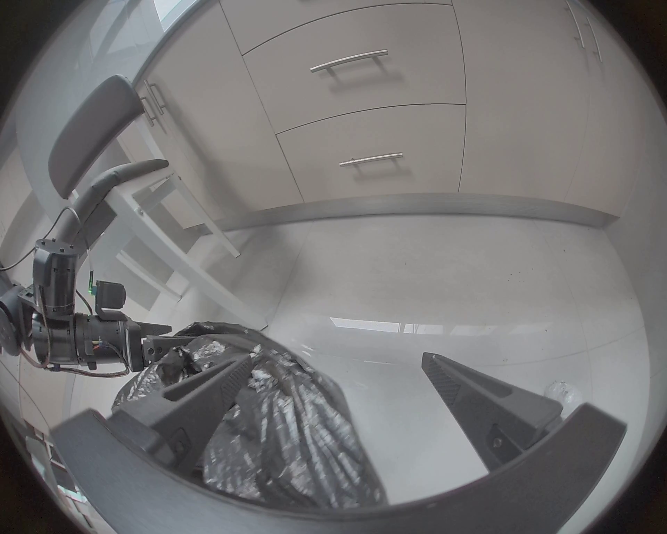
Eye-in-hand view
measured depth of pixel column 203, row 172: 51.4 centimetres
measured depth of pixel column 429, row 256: 44.1 centimetres
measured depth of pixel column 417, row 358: 30.5 centimetres
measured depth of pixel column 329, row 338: 37.9 centimetres
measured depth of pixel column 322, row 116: 33.8 centimetres
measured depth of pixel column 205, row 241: 86.0 centimetres
